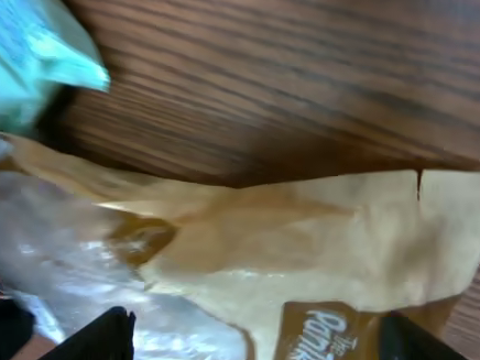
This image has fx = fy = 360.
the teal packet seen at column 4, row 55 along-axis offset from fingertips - 63 millimetres
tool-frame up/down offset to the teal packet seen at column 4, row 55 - up by 64 millimetres
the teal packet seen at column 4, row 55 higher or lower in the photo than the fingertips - higher
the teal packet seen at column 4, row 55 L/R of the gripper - left
